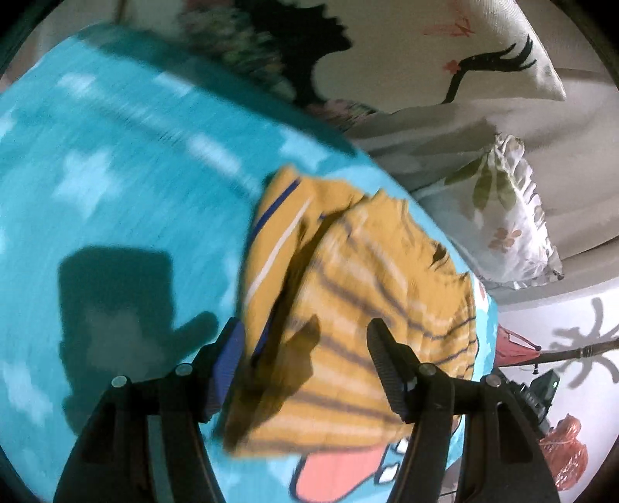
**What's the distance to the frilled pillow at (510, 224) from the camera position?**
Somewhere near 28.1cm.

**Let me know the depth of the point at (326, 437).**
Somewhere near 15.6cm.

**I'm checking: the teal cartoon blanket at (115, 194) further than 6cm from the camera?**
Yes

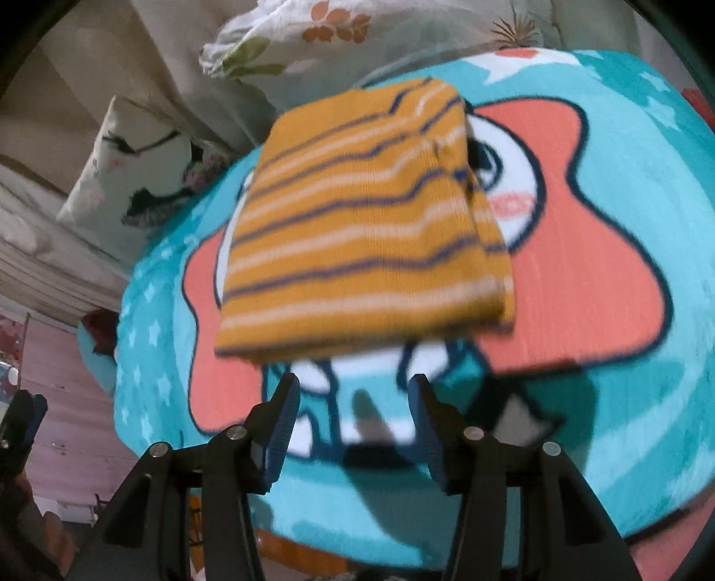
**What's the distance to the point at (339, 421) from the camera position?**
Somewhere near 17.3cm.

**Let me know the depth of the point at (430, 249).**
Somewhere near 12.9cm.

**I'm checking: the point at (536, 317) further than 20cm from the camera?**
No

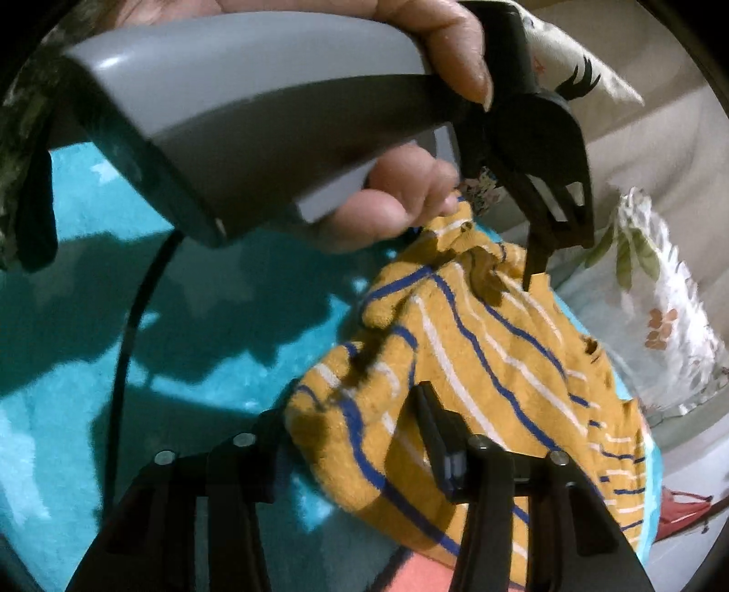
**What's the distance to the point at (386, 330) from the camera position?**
Somewhere near 12.5cm.

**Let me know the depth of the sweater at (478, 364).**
Somewhere near 14.2cm.

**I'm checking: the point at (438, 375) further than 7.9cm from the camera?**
Yes

